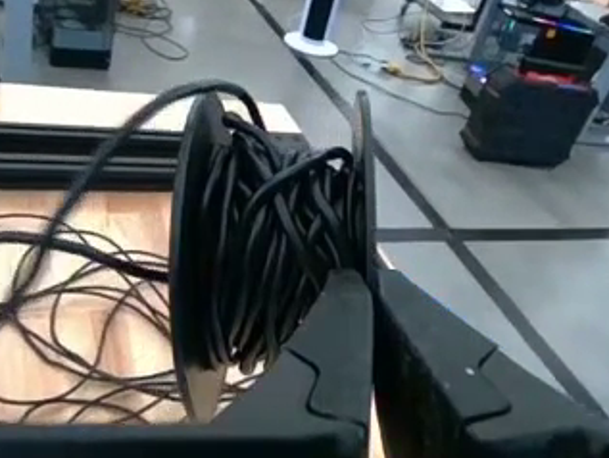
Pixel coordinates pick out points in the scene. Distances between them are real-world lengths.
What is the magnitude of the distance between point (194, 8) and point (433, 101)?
1.414 metres

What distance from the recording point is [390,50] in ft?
11.911

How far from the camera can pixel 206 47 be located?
118.20 inches

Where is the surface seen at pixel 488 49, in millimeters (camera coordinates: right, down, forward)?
(1034, -1009, 3415)

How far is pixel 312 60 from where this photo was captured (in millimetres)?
3229

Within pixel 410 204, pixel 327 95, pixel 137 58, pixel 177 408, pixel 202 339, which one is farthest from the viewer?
pixel 327 95

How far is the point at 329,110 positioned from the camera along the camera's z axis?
9.013ft

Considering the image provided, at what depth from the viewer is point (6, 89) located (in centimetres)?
61.0

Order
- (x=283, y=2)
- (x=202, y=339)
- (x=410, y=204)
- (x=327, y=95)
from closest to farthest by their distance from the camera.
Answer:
(x=202, y=339) → (x=410, y=204) → (x=327, y=95) → (x=283, y=2)

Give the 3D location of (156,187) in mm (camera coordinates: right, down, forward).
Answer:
(-128, -36, 535)

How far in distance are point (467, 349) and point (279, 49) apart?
3314mm

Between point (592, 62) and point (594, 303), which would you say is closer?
point (594, 303)

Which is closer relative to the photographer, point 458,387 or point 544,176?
point 458,387

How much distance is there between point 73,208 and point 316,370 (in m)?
0.460

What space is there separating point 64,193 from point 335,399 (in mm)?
482

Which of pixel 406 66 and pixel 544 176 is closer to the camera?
pixel 544 176

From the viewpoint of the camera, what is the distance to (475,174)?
2595 millimetres

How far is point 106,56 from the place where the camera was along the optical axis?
2.479m

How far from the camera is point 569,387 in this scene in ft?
5.500

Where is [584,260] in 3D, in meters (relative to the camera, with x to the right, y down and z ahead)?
(1.017, 0.113, 2.246)

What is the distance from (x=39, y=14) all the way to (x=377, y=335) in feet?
8.708

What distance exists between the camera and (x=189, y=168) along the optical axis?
12.5cm

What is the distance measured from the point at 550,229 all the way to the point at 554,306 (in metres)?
0.494
